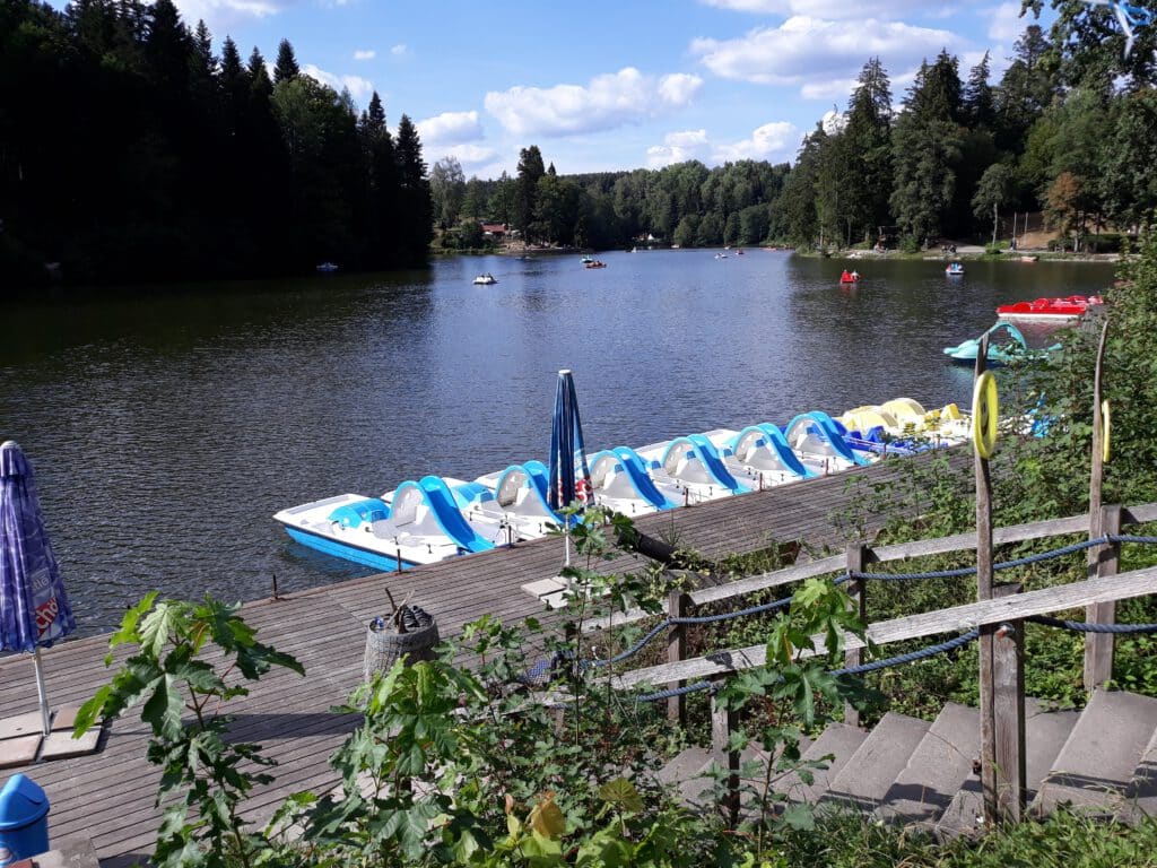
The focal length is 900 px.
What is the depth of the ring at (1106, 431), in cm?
406.0
